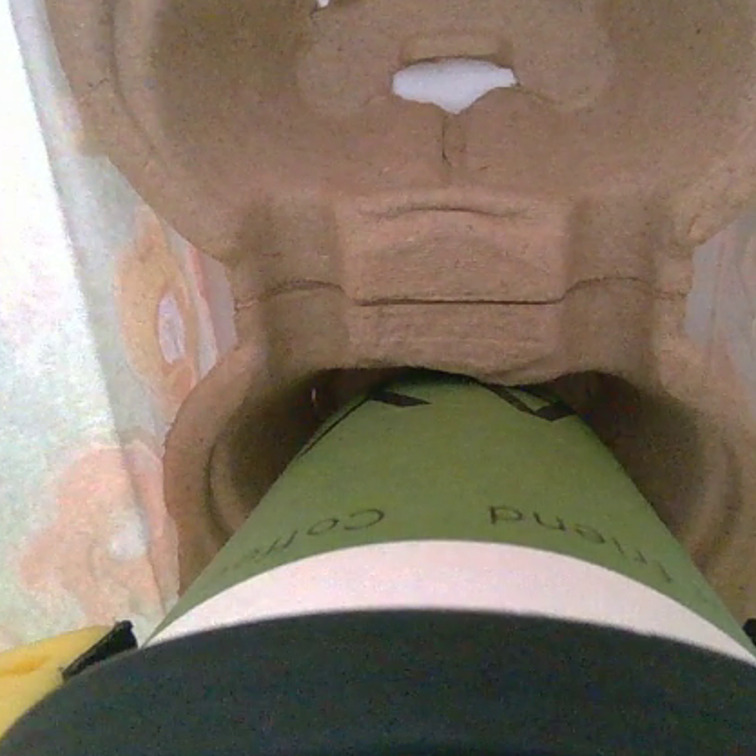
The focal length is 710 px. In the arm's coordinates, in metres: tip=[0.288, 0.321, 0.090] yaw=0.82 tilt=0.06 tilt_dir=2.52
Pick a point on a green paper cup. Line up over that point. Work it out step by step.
Green paper cup: at (452, 483)
Going straight down, the gripper lands at: (436, 418)
Gap right in the image: about 0.002 m
Gap up in the image: about 0.023 m, ignoring height (the point only appears below the landing spot because of the viewpoint)
Image right, in the arm's axes = (cos(yaw), sin(yaw)) = (cos(0.82), sin(0.82)) = (0.682, 0.731)
Image up, in the arm's axes = (-sin(yaw), cos(yaw)) = (-0.731, 0.682)
Move = gap right * image right + gap up * image up = 0.002 * (0.682, 0.731) + 0.023 * (-0.731, 0.682) = (-0.015, 0.017) m
Target = tip + move = (0.288, 0.321) + (-0.015, 0.017) = (0.273, 0.338) m
Length of the move = sqrt((-0.015)^2 + 0.017^2) = 0.023 m
Lined up to begin with (within 0.02 m)? 0.023 >= 0.02, so no
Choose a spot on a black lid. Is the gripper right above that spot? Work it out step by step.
Black lid: at (434, 736)
Going straight down, the gripper lands at: (436, 418)
Gap right in the image: about -0.001 m
Gap up in the image: about 0.025 m, ignoring height (the point only appears below the landing spot because of the viewpoint)
Image right, in the arm's axes = (cos(yaw), sin(yaw)) = (cos(0.82), sin(0.82)) = (0.682, 0.731)
Image up, in the arm's axes = (-sin(yaw), cos(yaw)) = (-0.731, 0.682)
Move = gap right * image right + gap up * image up = -0.001 * (0.682, 0.731) + 0.025 * (-0.731, 0.682) = (-0.019, 0.016) m
Target = tip + move = (0.288, 0.321) + (-0.019, 0.016) = (0.269, 0.337) m
Length of the move = sqrt((-0.019)^2 + 0.016^2) = 0.025 m
Lined up (within 0.02 m)? 0.025 >= 0.02, so no
